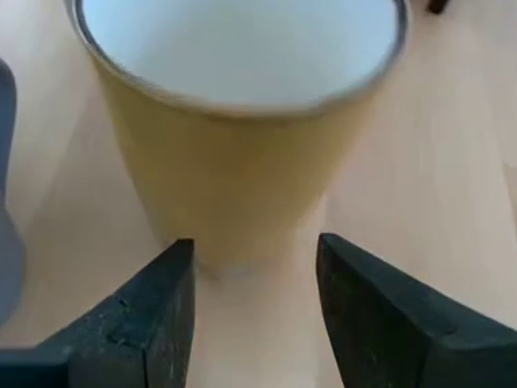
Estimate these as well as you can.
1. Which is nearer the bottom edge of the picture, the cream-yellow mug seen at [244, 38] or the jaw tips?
the jaw tips
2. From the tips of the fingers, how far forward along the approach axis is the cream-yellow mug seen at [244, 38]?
roughly 0.8 in
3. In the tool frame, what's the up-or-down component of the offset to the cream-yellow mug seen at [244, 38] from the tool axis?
2.1 in up
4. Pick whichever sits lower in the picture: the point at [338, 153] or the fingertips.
the fingertips
